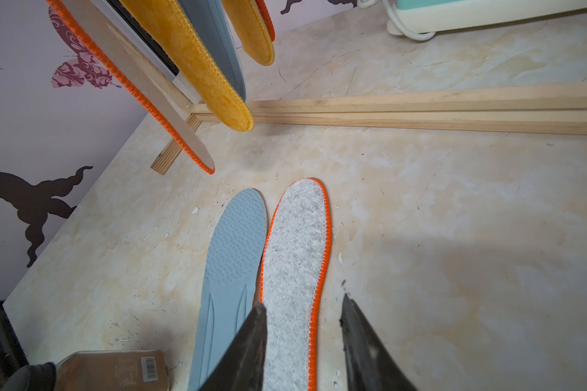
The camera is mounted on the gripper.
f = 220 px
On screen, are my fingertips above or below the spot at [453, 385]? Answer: above
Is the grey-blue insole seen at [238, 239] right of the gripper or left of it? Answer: left
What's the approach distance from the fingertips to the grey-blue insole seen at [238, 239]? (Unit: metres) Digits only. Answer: 0.148
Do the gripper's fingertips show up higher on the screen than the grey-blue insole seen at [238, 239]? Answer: no
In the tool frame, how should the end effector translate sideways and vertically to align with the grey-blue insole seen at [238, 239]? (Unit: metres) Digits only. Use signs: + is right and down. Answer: (-0.081, 0.082)
